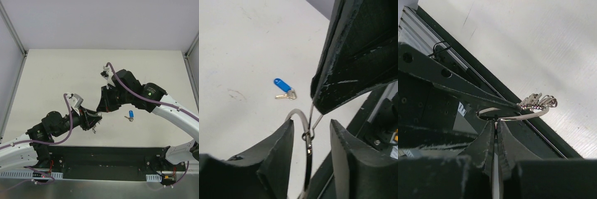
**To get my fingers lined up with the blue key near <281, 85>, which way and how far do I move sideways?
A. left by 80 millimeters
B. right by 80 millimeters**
A

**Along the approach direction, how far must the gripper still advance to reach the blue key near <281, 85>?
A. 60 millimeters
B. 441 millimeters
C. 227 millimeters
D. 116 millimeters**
C

